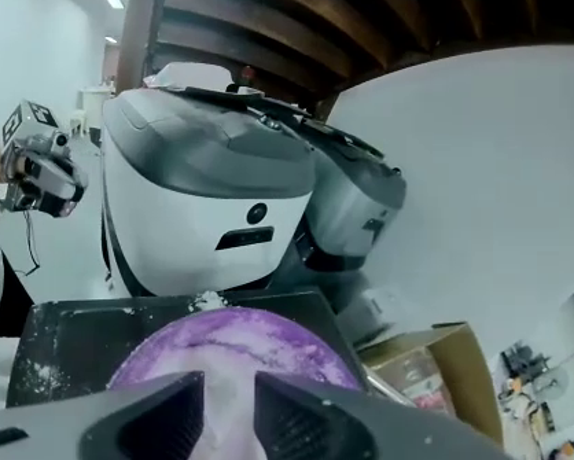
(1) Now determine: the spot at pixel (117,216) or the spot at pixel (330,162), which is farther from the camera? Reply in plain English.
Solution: The spot at pixel (330,162) sits farther back.
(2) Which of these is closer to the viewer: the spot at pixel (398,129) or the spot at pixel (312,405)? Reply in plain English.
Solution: Closer: the spot at pixel (312,405)
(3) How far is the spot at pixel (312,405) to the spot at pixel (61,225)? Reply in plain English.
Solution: I get 82.3 inches.
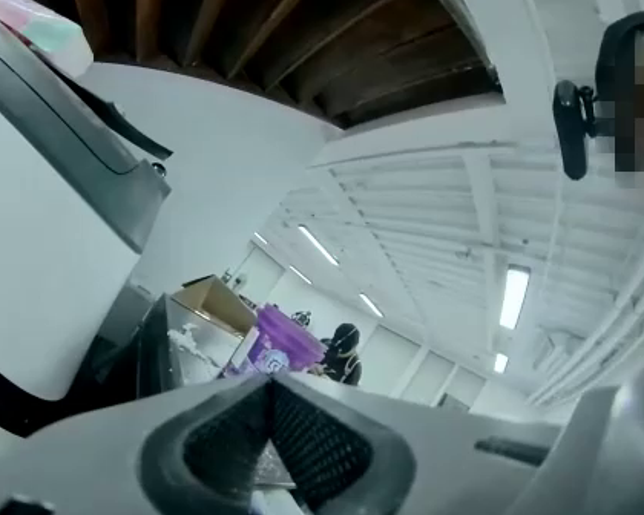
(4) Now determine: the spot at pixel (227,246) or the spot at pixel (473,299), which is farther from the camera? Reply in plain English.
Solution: The spot at pixel (473,299) sits farther back.
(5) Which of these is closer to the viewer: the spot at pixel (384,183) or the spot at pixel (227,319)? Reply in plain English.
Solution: Closer: the spot at pixel (227,319)
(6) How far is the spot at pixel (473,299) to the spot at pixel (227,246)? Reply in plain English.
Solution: I get 126.0 inches.
